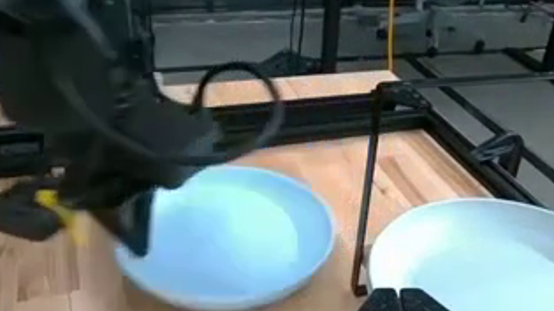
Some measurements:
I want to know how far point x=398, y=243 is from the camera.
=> 385 millimeters
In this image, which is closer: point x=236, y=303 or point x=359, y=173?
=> point x=236, y=303
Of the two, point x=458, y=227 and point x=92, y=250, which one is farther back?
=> point x=92, y=250
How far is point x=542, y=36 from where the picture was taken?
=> 3561 millimeters
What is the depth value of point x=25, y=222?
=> 364 millimeters
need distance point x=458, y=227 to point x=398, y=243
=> 58 millimeters
